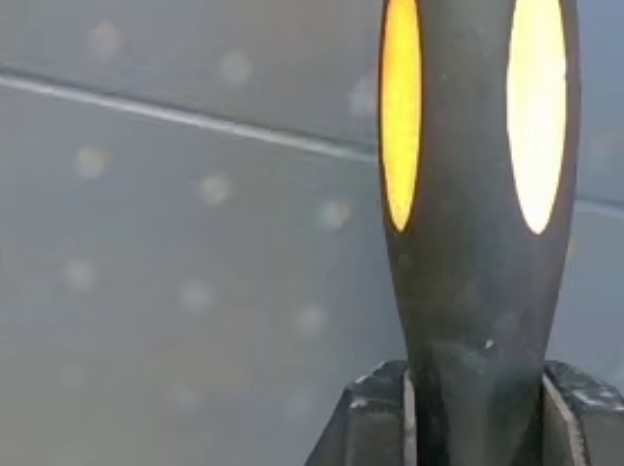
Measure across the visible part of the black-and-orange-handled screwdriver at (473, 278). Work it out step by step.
True size: about 2.1 cm
Edges: (395, 278), (559, 278)
Size in the image = 559 - 395 = 164 px
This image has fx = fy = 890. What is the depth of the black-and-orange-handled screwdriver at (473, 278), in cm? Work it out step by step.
Distance = focal length * true size / size in the image = 890 * 2.1 / 164 = 11.4 cm
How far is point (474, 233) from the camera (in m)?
0.11
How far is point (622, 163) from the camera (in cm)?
18.1
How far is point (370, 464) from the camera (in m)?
0.10
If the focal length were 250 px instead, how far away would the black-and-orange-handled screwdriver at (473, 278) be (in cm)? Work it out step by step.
Distance = focal length * true size / size in the image = 250 * 2.1 / 164 = 3.2 cm
